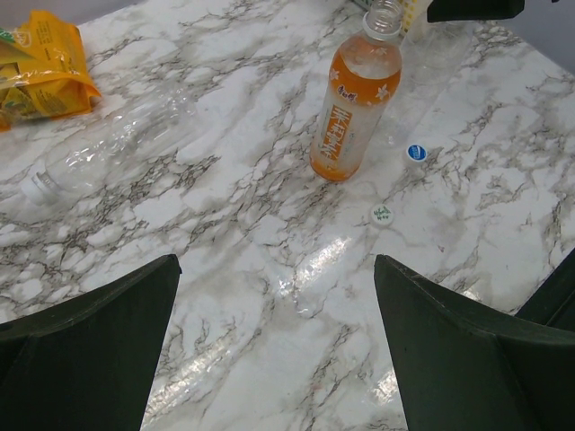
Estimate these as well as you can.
1. If this photo were cut into a left photo and a right photo, which one, right or left, would the white cap located at (380, 213) mostly be missing from?
left
2. A caption banner slides in from one edge of the photo. From which edge, bottom or top, must it come to cover the orange bottle located at (366, 65) before the white cap located at (380, 213)?
top
